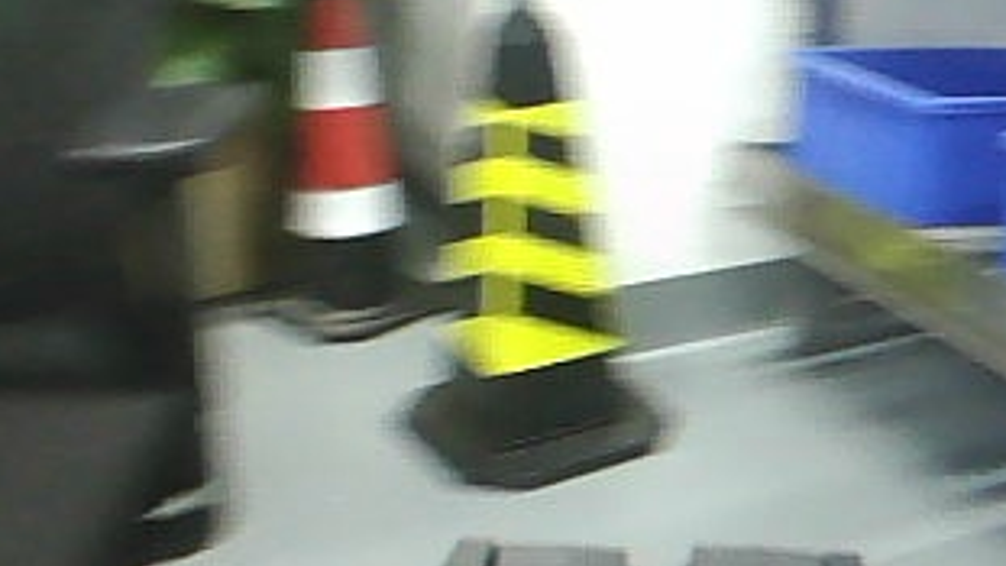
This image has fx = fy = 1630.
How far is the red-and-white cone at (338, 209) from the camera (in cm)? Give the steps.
True size: about 52.9 cm
Edge pixels: (310, 0), (356, 337)
Apparent size = sqrt((356 - 310)^2 + (337 - 0)^2) = 340 px
Distance = focal length * true size / apparent size = 1630 * 52.9 / 340 = 253.6 cm
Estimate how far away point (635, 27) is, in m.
2.221
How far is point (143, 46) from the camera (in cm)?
129.8
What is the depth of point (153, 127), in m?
1.030
